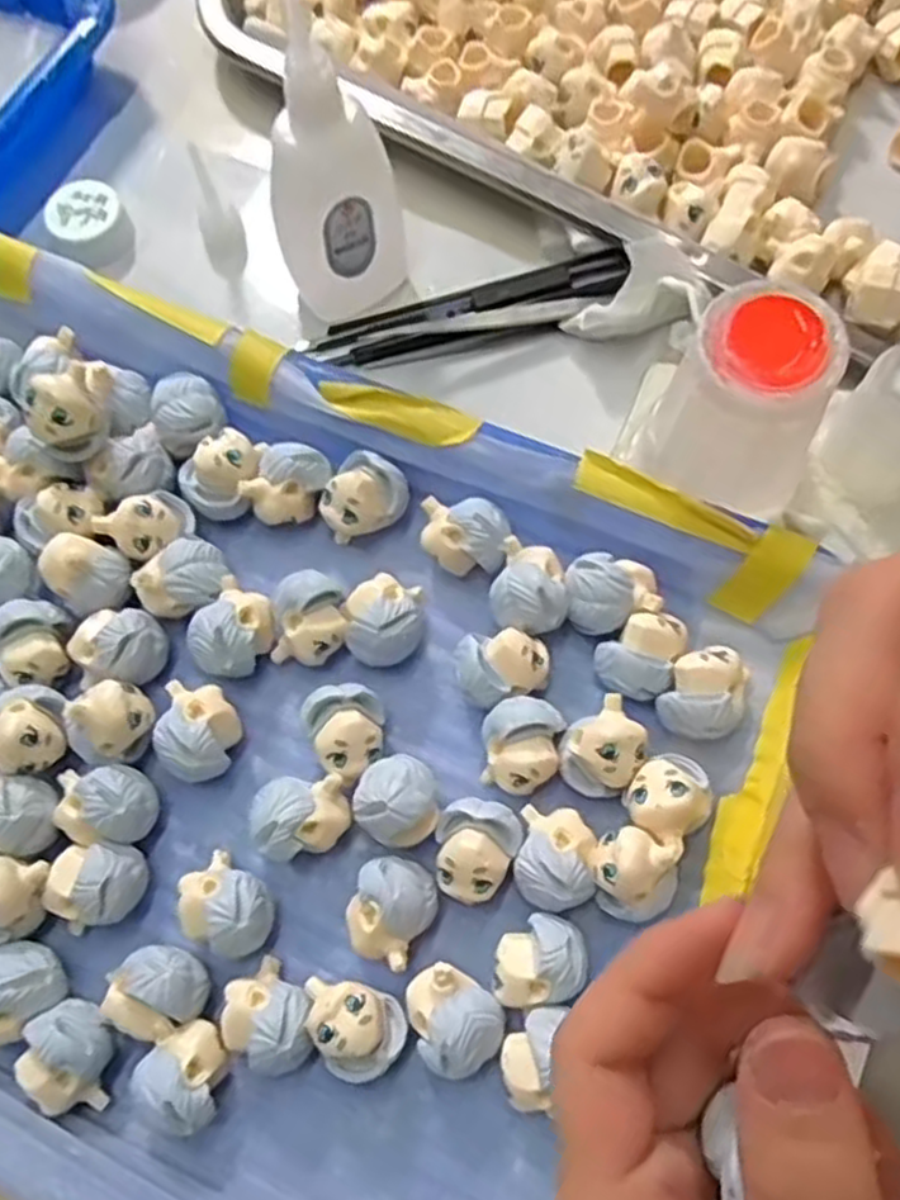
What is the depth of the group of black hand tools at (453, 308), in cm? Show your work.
Edges: (303, 355), (629, 260)
Real size: about 12.1 cm
Size in pixels = sqrt((629 - 303)^2 + (355 - 260)^2) = 340 px
Focal length: about 860 px
Distance = focal length * real size / size in pixels = 860 * 12.1 / 340 = 30.6 cm
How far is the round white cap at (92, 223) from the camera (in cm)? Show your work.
Edges: (42, 219), (129, 219)
Real size: about 3.3 cm
Size in pixels = 129 - 42 = 87 px
Distance = focal length * real size / size in pixels = 860 * 3.3 / 87 = 32.6 cm
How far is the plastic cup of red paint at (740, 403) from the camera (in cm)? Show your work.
Edges: (796, 290), (699, 501)
Real size: about 6.7 cm
Size in pixels = sqrt((796 - 699)^2 + (501 - 290)^2) = 232 px
Distance = focal length * real size / size in pixels = 860 * 6.7 / 232 = 24.8 cm
